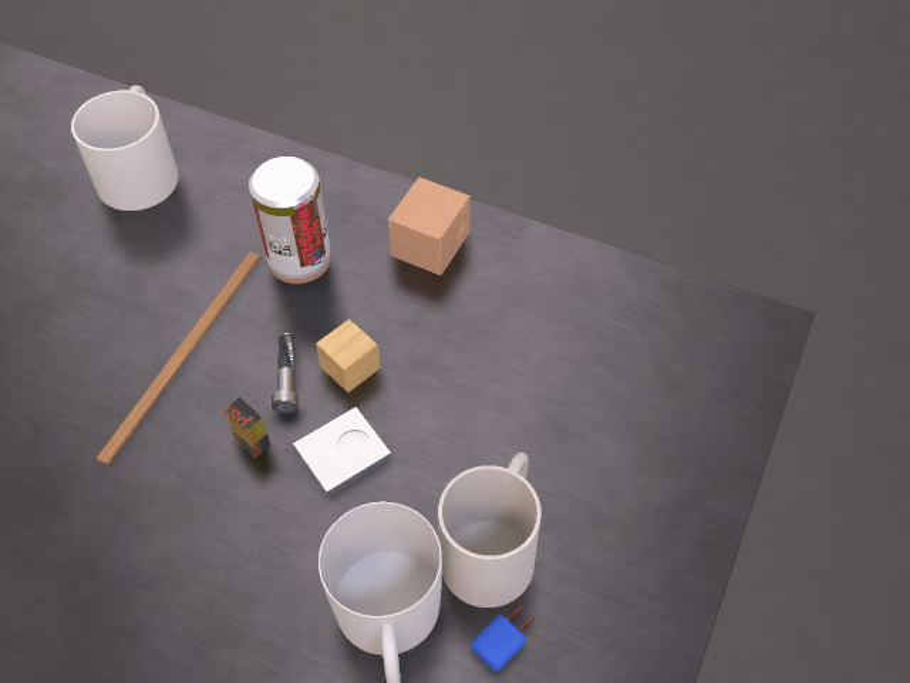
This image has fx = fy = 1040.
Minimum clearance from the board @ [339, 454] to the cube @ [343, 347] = 0.02 meters
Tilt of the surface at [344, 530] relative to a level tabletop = 89 degrees
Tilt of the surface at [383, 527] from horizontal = 88 degrees
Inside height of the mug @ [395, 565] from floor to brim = 0.09 meters
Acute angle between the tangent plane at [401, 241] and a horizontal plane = 90 degrees
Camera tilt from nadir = 35 degrees
